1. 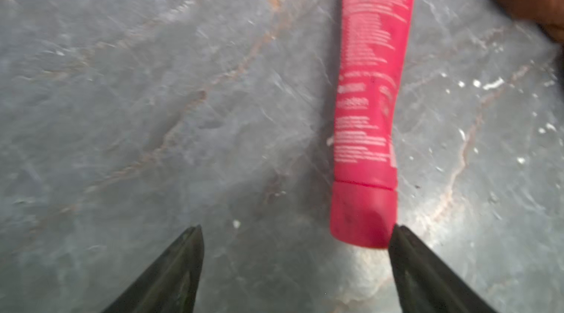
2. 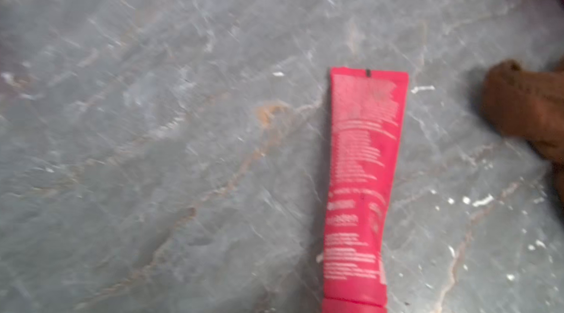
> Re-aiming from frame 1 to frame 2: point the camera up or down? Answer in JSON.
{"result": "up"}
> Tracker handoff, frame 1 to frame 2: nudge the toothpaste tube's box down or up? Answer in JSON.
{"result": "down"}
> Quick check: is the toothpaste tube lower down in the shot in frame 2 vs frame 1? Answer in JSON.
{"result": "yes"}
